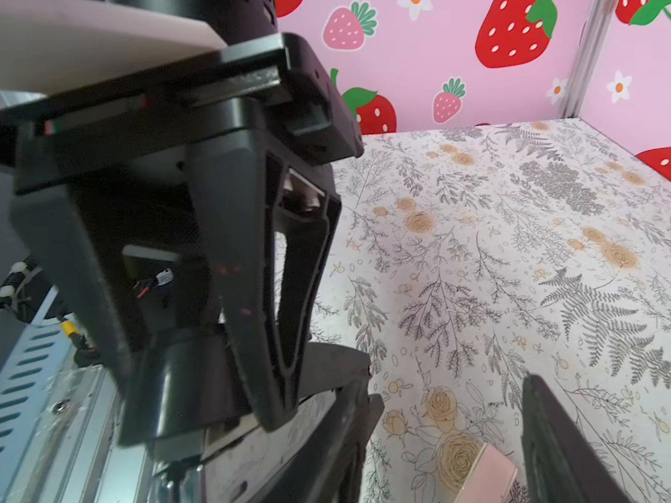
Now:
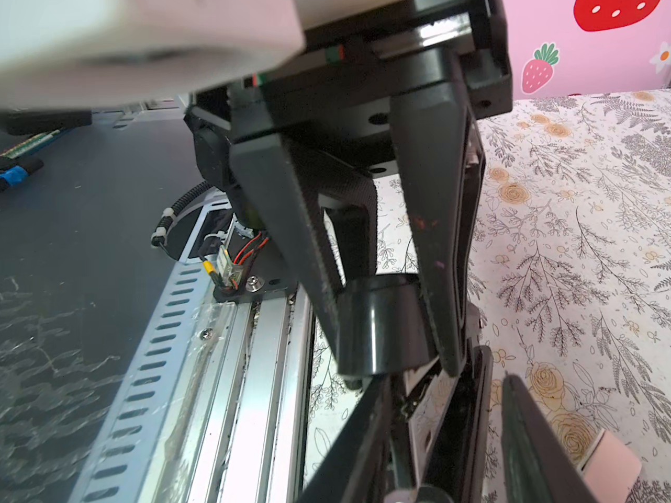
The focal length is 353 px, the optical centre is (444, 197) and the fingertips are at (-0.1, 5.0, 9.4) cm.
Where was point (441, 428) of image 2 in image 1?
[279, 481]
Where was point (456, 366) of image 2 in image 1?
[273, 418]
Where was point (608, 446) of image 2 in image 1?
[488, 458]
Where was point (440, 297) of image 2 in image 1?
[249, 346]
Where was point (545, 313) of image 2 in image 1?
[442, 338]
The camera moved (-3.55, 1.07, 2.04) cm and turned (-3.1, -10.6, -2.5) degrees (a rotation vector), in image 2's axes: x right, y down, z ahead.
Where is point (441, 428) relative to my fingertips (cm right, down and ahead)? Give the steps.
Same point in image 1: (279, 481)
Lens distortion: small
Without the rotation = (279, 481) rotated by (3.1, 10.6, 2.5) degrees = (347, 429)
Disparity in x = 347 - 441 = -94 px
Pixels from centre = 347 - 444 = -97 px
Depth = (focal length · move right - pixels from centre · move ahead) / disparity = (353 · (-3.55) - (-97) · 2.04) / (-94) = (-1253.15 - (-197.88)) / (-94) = -1055.27 / (-94) = 11.2 cm
Right of the camera ≈ -0.1 cm
Down from the camera ≈ 6.9 cm
Offset = (right, down, depth) - fingertips = (-0.1, 6.9, 11.2) - (-0.1, 5.0, 9.4) = (0.0, 1.9, 1.8) cm
Is that point where the fingertips would close? no
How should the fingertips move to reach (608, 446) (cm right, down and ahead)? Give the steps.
Same point in image 1: (488, 458)
Lens distortion: small
Without the rotation = (488, 458) rotated by (3.1, 10.6, 2.5) degrees = (542, 442)
Disparity in x = 542 - 608 = -66 px
Pixels from centre = 542 - 444 = 98 px
Depth = (focal length · move right - pixels from centre · move ahead) / disparity = (353 · (-3.55) - 98 · 2.04) / (-66) = (-1253.15 - 199.92) / (-66) = -1453.07 / (-66) = 22.0 cm
Right of the camera ≈ 10.3 cm
Down from the camera ≈ 14.7 cm
Offset = (right, down, depth) - fingertips = (10.3, 14.7, 22.0) - (-0.1, 5.0, 9.4) = (10.4, 9.7, 12.6) cm
Is that point where the fingertips would close? no
